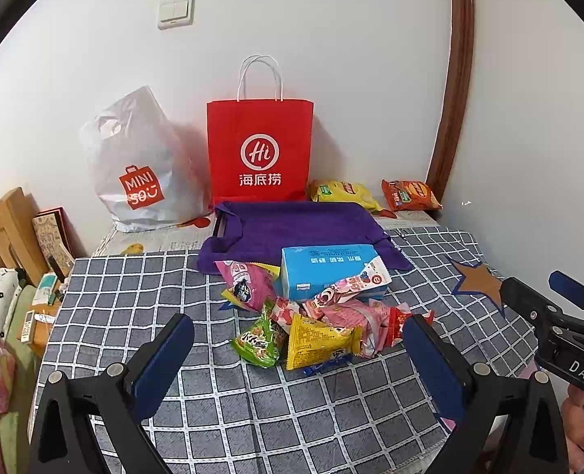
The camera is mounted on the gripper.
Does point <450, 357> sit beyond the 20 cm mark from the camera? No.
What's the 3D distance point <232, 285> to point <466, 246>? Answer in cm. Point <466, 246> lies at a distance from point <232, 285> of about 59.4 cm.
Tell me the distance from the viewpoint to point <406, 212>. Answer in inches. Measured from the camera, point <406, 212> is 26.9 in away.
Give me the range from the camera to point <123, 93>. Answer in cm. From the lens, point <123, 93> is about 45.2 cm away.
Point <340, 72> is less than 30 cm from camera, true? No.
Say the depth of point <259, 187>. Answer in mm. Seen from the camera, point <259, 187> lies at a depth of 574 mm.
